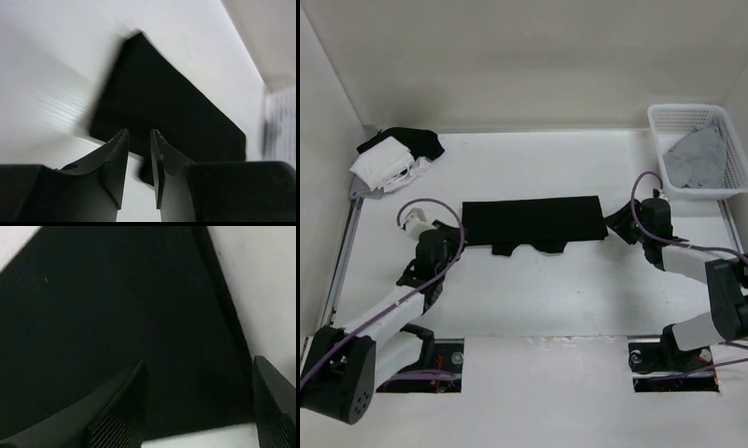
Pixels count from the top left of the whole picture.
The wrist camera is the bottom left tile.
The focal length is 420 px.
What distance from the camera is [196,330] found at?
7.81 inches

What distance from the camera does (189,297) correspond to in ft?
0.651

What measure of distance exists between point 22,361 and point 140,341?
14.7 cm

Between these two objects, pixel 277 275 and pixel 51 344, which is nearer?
pixel 277 275

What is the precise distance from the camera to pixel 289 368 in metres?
0.167

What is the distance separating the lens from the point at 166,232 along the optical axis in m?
0.202

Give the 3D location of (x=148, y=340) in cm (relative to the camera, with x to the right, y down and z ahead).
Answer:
(0.1, 0.2, 22.7)

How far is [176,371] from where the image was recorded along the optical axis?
214 millimetres

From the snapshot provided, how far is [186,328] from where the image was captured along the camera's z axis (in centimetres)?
20.3

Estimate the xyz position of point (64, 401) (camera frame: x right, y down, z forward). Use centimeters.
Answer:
(-5.8, 4.5, 30.8)

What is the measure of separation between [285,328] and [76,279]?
0.149 metres

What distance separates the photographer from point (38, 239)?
0.299 m

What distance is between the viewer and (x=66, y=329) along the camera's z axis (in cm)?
28.9

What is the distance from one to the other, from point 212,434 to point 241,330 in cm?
5.8

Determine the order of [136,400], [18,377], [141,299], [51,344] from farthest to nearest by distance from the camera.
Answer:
[18,377]
[51,344]
[141,299]
[136,400]

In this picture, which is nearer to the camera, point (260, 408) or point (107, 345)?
point (260, 408)

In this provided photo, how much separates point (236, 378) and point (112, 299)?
0.307ft
